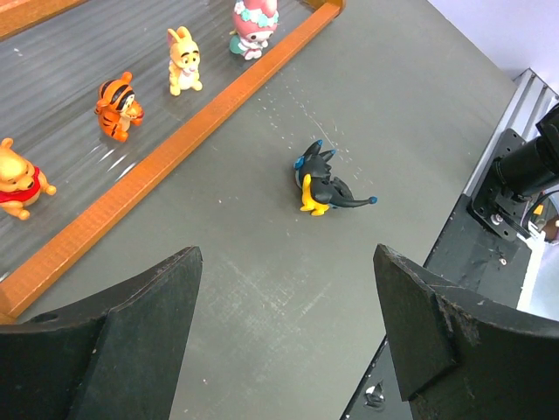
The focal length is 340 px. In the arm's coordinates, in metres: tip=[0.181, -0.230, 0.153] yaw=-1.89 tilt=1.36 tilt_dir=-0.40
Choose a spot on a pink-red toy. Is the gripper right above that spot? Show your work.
Pink-red toy: at (255, 17)
Where the gripper would land: (224, 311)
Error right in the picture: about -0.009 m, ignoring height (the point only appears right of the landing spot because of the viewpoint)
Error up in the picture: about 0.246 m
Picture right, in the arm's axes = (cos(yaw), sin(yaw)) = (cos(-1.89), sin(-1.89)) = (-0.314, -0.949)
Picture up, in the arm's axes = (-sin(yaw), cos(yaw)) = (0.949, -0.314)
Move = error right * picture right + error up * picture up = -0.009 * (-0.314, -0.949) + 0.246 * (0.949, -0.314) = (0.236, -0.069) m
Target = tip + move = (0.181, -0.230) + (0.236, -0.069) = (0.417, -0.299) m
Length of the move = sqrt(0.236^2 + (-0.069)^2) = 0.246 m
Lined up (within 0.02 m)? 0.246 >= 0.02, so no
